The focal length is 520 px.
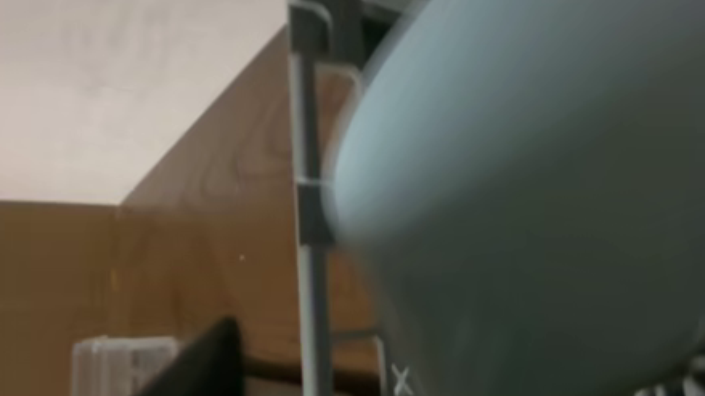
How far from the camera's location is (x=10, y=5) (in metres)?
0.43

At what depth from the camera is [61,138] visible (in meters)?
0.75

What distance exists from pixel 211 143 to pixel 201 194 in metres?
0.07

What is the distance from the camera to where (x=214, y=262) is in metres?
0.63

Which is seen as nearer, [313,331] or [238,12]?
[313,331]

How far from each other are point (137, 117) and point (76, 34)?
0.22m

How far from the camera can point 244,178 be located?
1.841 ft

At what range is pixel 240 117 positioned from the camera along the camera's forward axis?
58.4 cm

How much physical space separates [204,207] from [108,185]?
45.6cm

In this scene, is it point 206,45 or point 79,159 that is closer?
point 206,45

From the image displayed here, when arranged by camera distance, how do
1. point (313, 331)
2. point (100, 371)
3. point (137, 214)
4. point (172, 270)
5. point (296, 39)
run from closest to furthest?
point (313, 331)
point (296, 39)
point (172, 270)
point (100, 371)
point (137, 214)

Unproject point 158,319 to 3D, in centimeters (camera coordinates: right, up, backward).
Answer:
(-31.1, -19.4, -83.0)

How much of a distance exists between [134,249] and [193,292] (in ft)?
1.31

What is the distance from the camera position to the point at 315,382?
0.742ft

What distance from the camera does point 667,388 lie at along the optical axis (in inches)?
7.39

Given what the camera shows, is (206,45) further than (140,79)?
No

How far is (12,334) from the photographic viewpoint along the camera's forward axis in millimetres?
1034

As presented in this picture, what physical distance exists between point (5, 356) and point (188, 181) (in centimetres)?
63.7

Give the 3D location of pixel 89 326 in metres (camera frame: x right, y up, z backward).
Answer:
(-0.569, -0.276, -1.115)

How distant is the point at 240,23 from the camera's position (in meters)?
0.49

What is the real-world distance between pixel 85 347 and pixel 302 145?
85.2cm

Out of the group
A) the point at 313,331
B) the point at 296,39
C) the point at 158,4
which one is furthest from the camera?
the point at 158,4

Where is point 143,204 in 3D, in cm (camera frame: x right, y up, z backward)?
(-39.7, -1.2, -97.5)
